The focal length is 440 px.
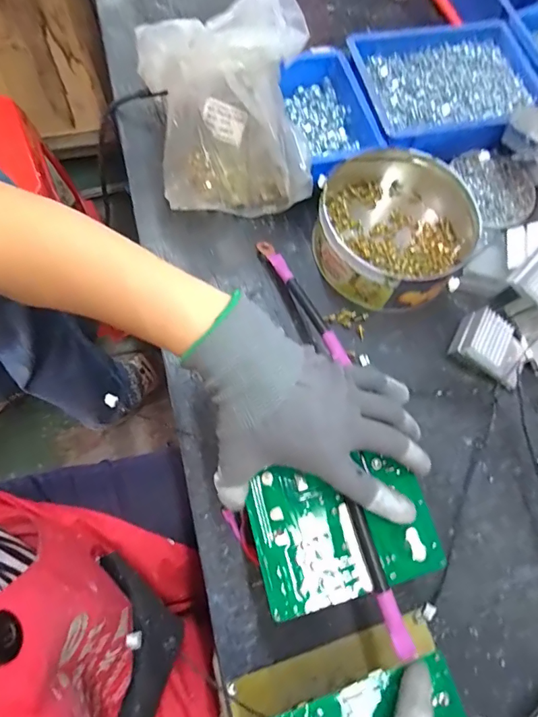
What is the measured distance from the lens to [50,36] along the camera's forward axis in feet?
3.460

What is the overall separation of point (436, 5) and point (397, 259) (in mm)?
445

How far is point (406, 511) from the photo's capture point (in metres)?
0.288

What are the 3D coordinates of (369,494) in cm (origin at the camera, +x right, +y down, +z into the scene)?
(6.6, 8.9, 28.4)

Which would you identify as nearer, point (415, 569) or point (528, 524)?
point (415, 569)

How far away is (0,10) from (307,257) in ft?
3.408

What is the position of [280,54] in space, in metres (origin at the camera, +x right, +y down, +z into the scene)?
(0.010, -0.251, 0.365)

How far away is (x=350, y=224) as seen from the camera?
1.516 feet

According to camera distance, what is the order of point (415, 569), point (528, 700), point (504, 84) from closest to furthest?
point (415, 569)
point (528, 700)
point (504, 84)

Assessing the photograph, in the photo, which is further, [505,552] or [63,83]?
[63,83]

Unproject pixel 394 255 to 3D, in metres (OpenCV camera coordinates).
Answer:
(0.129, -0.105, 0.448)

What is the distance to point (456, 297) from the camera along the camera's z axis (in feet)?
1.449

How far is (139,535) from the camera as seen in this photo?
0.474m

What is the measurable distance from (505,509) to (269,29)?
0.436 m

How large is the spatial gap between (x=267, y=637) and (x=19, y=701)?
172mm

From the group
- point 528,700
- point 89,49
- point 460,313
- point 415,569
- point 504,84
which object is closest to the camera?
point 415,569

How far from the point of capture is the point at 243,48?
0.336m

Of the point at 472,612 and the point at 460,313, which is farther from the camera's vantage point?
the point at 460,313

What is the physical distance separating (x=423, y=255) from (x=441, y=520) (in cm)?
25.8

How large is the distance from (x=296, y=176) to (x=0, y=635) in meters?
0.396

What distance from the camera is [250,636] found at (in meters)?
0.331

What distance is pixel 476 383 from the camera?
41.2 centimetres

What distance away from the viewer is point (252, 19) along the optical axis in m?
0.325
